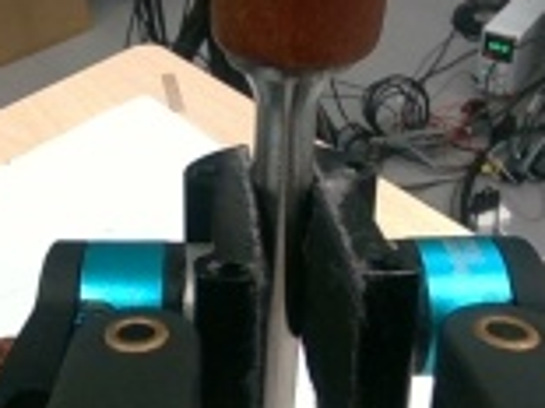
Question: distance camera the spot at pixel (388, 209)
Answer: 541 mm

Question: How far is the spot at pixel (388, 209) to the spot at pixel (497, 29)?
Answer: 1216 mm

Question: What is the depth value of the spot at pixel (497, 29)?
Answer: 1635 mm

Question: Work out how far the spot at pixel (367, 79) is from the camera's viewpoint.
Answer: 1839 mm

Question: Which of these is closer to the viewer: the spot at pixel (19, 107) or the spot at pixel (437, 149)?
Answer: The spot at pixel (19, 107)

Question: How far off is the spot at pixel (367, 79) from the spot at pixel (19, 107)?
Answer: 1265 mm

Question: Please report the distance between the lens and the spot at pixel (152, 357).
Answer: 66 mm

